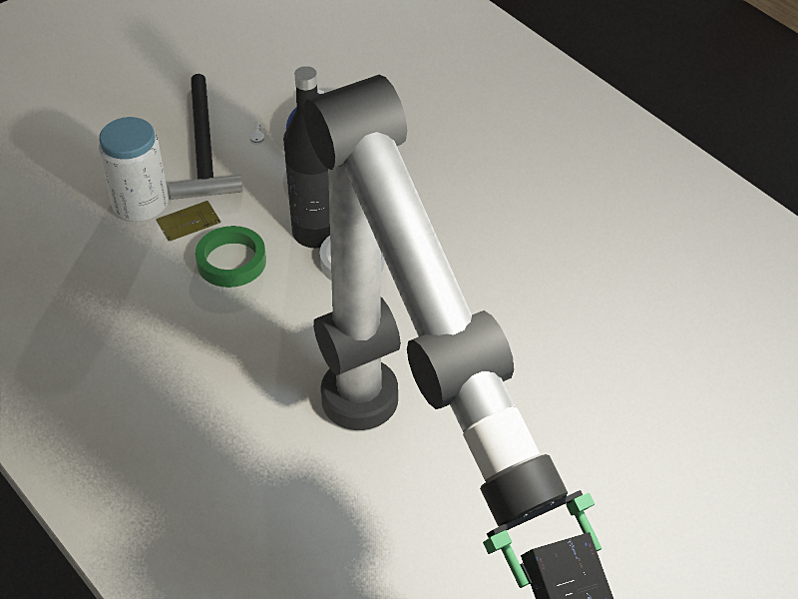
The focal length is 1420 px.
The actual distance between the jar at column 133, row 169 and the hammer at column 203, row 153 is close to 0.2m.
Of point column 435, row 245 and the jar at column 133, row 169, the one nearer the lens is point column 435, row 245.
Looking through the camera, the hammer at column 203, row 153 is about 2.2m away.
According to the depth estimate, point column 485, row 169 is 2.2m from the camera.
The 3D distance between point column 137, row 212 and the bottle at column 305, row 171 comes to 0.3m.
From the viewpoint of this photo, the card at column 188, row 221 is 2.2m away.
